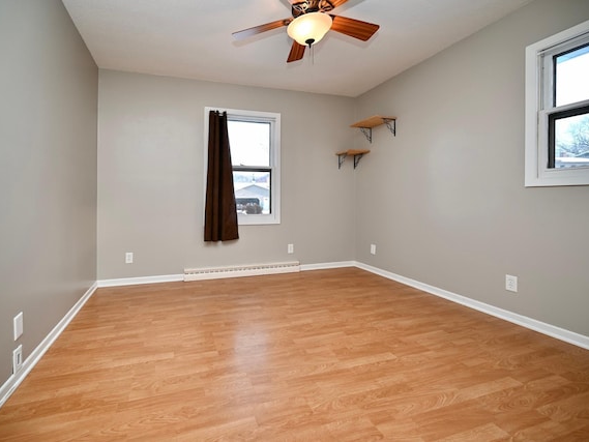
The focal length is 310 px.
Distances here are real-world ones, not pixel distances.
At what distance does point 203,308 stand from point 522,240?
2.72 meters

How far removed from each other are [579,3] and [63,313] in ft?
13.9

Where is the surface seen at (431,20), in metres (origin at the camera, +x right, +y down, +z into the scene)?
(1.14, -1.68, 2.61)

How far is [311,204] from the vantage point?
4.39m

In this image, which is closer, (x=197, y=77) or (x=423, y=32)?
(x=423, y=32)

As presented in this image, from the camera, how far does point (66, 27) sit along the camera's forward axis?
239 centimetres

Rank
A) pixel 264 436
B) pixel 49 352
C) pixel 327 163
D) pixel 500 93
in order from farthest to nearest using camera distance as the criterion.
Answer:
1. pixel 327 163
2. pixel 500 93
3. pixel 49 352
4. pixel 264 436

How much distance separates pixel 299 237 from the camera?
4.35 meters

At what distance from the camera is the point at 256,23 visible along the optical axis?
2626 mm

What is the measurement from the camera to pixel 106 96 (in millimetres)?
3453

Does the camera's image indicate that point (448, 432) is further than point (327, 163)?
No

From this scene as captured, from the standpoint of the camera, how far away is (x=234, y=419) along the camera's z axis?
1373 millimetres

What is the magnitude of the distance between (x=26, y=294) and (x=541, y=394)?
9.18ft

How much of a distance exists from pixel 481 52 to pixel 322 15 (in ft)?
5.49

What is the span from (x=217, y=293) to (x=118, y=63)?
107 inches

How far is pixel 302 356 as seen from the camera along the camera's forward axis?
1.94m

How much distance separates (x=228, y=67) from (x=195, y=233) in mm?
1983

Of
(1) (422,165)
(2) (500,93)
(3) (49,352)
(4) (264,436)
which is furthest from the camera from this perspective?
(1) (422,165)

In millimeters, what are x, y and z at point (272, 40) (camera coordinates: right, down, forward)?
(-208, -1698, 2918)

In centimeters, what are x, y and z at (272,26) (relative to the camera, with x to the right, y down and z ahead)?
(-15, -133, 211)

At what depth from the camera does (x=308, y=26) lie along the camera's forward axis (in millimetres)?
2009

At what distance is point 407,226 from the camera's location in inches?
144

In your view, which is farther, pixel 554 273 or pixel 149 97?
pixel 149 97
